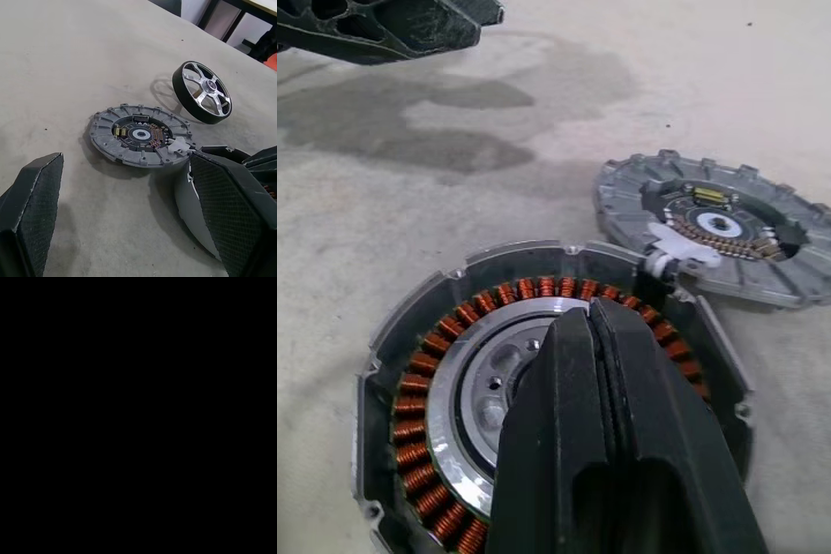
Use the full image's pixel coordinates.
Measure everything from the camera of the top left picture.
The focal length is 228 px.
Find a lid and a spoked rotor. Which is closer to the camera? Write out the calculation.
Lid: pixel (141, 134), depth ≈ 20.3 cm
Spoked rotor: pixel (202, 93), depth ≈ 26.7 cm
Depths: 20.3 < 26.7
Closer to the camera: lid
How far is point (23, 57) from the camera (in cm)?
25.2
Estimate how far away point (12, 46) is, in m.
0.259
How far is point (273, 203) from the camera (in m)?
0.063
